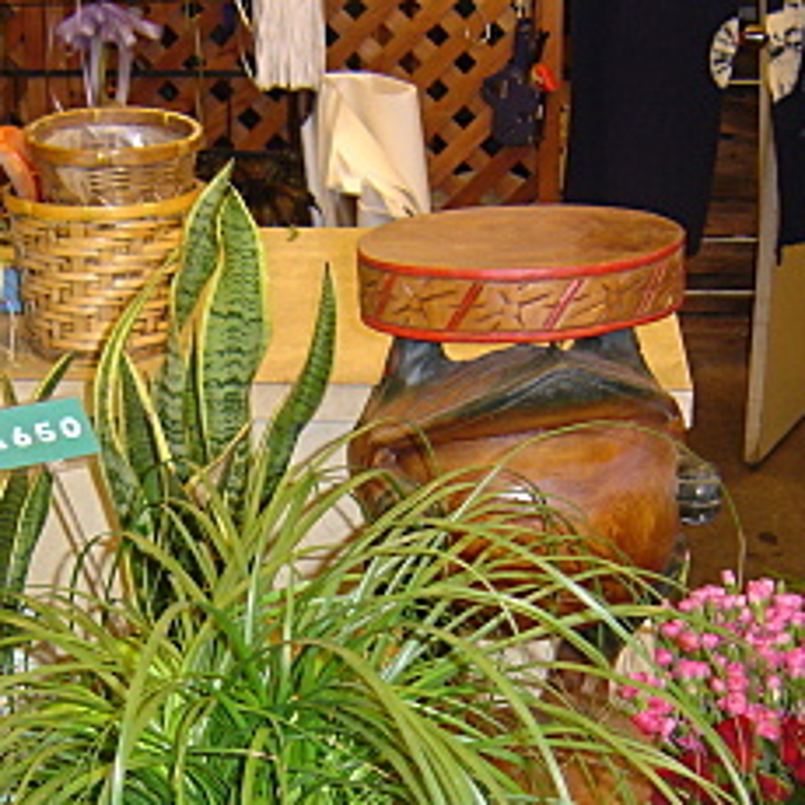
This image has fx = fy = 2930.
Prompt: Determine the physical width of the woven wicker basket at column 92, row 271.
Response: I'd put it at 20.2 centimeters.

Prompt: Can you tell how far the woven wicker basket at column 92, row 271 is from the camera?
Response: I'd estimate 293.4 centimeters.

